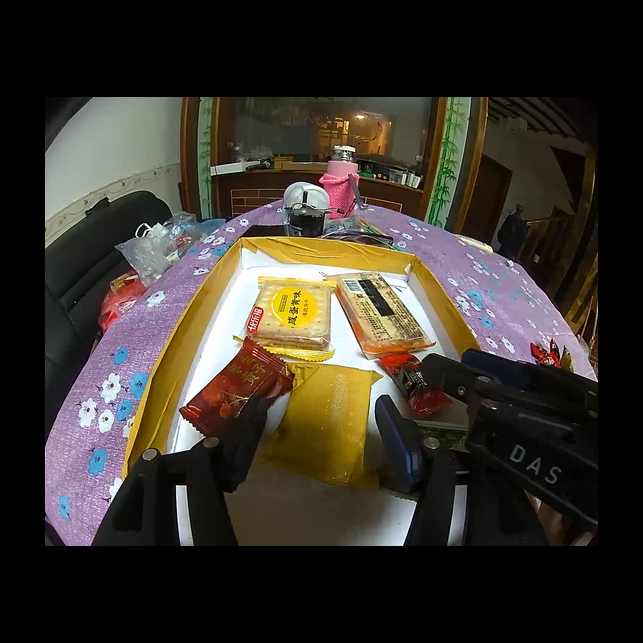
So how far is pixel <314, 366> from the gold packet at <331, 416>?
approx. 0.034 m

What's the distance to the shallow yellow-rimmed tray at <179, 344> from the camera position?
approx. 0.133 m

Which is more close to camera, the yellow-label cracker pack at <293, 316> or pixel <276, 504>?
pixel <276, 504>

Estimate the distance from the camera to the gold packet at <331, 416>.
approx. 0.110 m

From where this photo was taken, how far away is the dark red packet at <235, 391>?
approx. 0.113 m

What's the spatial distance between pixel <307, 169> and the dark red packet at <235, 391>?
approx. 1.202 m

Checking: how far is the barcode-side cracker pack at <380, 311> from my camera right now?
approx. 0.200 m

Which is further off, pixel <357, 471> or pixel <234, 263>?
pixel <234, 263>

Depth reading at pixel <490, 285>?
approx. 0.358 m

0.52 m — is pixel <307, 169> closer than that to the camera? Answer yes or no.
no

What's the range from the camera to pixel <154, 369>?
approx. 0.103 m

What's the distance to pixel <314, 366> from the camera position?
approx. 0.134 m

